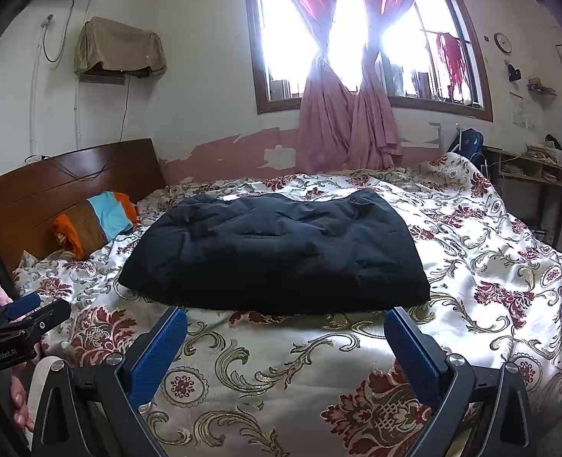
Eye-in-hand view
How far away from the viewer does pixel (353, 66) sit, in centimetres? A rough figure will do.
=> Maybe 122 centimetres.
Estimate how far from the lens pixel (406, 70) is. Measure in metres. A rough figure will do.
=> Somewhere near 1.15 metres.
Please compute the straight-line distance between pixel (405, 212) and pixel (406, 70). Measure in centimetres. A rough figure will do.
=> About 130 centimetres apart.
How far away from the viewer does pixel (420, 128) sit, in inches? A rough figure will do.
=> Around 49 inches.
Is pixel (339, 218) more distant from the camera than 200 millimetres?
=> yes
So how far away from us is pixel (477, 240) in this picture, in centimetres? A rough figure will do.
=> The camera is 44 centimetres from pixel (477, 240).
